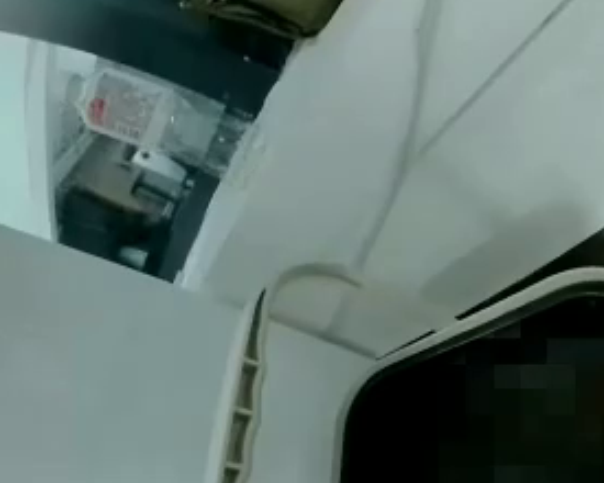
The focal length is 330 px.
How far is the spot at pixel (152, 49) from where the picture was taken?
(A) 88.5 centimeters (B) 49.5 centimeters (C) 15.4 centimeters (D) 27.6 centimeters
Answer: (B)
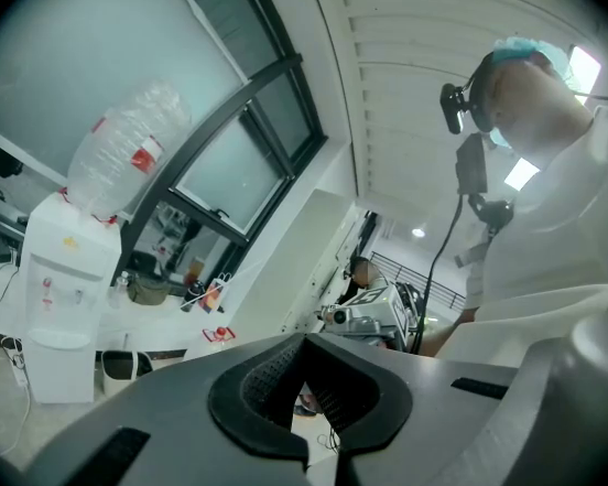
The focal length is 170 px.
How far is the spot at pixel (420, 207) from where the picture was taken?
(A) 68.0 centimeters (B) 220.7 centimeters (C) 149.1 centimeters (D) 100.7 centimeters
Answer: (B)
